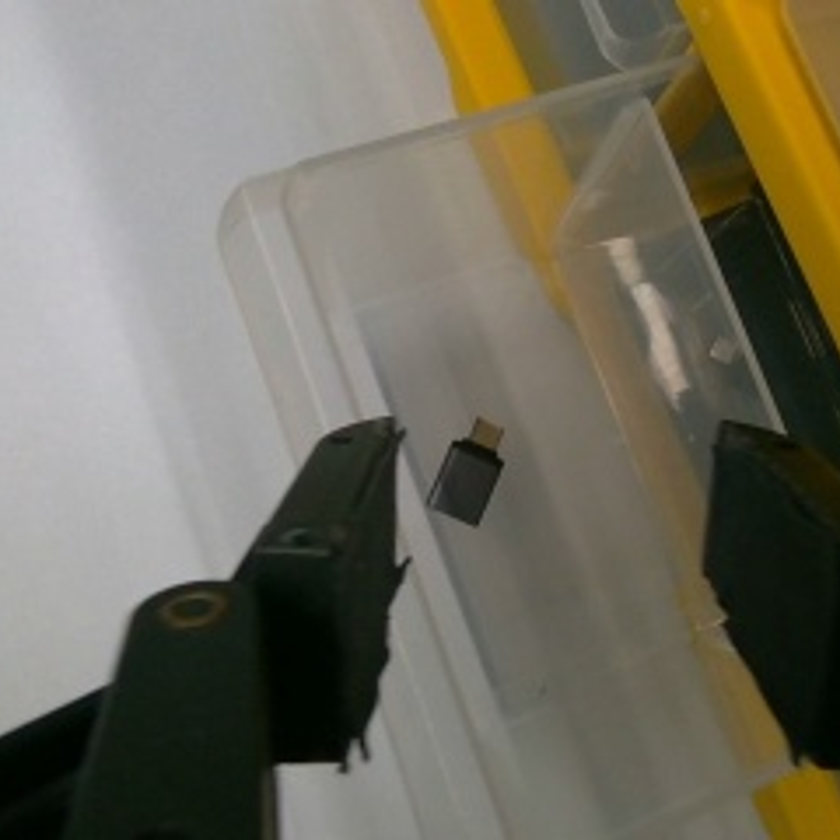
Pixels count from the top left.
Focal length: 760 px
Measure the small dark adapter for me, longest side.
26 millimeters
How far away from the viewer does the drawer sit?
236 millimeters
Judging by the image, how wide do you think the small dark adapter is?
14 millimeters
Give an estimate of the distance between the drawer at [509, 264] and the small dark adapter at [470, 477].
78 millimeters
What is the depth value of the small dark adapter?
192 millimeters
